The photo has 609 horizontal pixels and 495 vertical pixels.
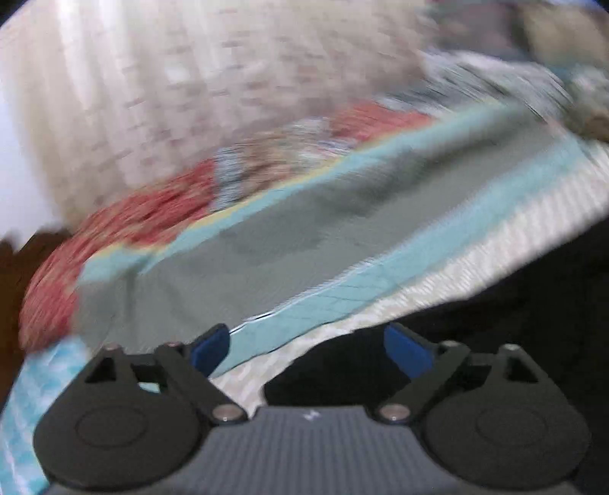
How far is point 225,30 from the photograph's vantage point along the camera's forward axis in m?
0.880

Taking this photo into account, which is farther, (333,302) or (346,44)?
(346,44)

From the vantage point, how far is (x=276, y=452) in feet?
0.153

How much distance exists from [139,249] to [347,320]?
0.576 metres

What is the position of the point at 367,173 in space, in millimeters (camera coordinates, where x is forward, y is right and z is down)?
(569, 113, -186)

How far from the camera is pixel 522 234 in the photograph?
337mm

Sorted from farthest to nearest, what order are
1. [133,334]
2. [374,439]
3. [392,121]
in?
[392,121] > [133,334] > [374,439]

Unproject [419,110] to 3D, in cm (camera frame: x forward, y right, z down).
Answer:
(74.7, 32.8, -46.9)

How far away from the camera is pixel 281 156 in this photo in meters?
0.884

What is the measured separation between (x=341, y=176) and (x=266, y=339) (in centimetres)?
36.2

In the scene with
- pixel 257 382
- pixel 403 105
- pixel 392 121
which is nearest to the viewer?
pixel 257 382

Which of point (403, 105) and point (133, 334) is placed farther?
point (403, 105)

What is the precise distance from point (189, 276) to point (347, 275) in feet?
1.095

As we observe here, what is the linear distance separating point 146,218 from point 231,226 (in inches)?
16.32

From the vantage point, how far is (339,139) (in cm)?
81.1

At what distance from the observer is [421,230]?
0.468 metres

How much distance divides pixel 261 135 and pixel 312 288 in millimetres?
702

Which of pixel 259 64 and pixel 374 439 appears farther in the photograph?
pixel 259 64

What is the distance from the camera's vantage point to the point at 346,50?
1049 millimetres

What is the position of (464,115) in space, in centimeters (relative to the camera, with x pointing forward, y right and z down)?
(59.6, 39.7, -38.6)

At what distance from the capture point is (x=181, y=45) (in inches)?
33.77

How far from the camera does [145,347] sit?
479 millimetres

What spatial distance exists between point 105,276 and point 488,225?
2.638 ft
